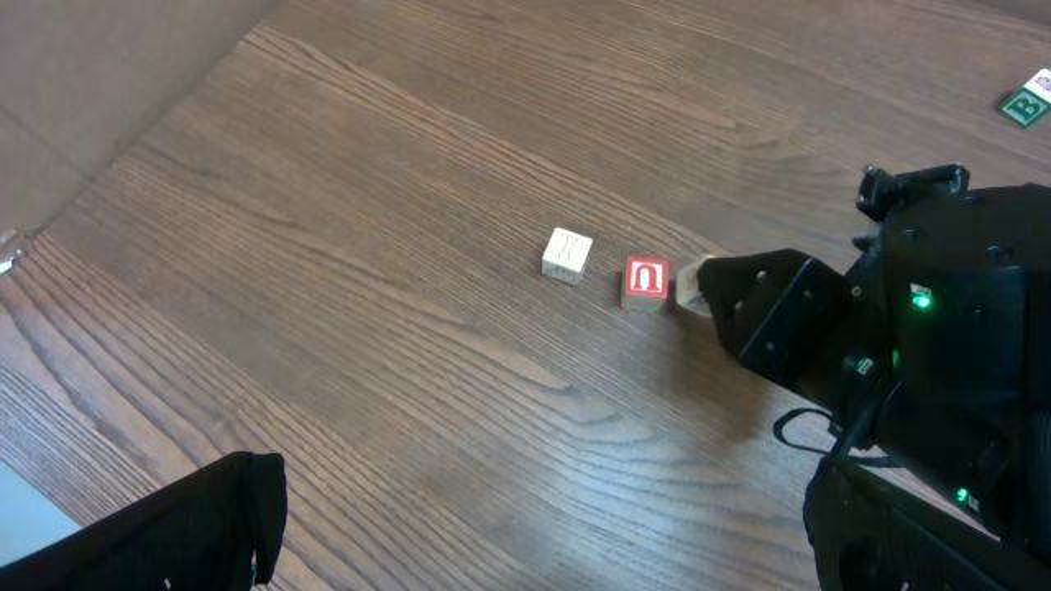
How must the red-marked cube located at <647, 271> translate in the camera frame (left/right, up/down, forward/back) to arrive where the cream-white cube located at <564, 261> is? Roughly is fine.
Left by 6 cm, up by 1 cm, forward by 1 cm.
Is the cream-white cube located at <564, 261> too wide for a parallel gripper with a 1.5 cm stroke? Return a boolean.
True
